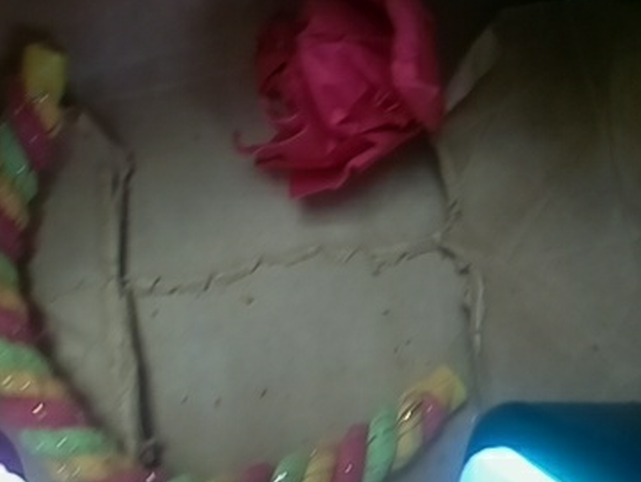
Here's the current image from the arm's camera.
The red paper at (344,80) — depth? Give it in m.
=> 0.146 m
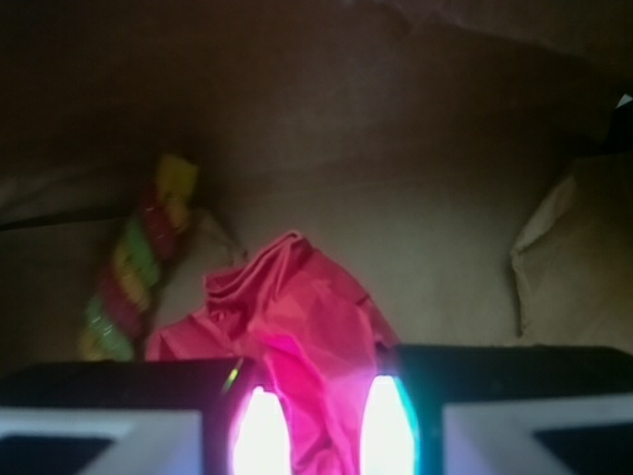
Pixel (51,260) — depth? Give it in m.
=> 0.151 m
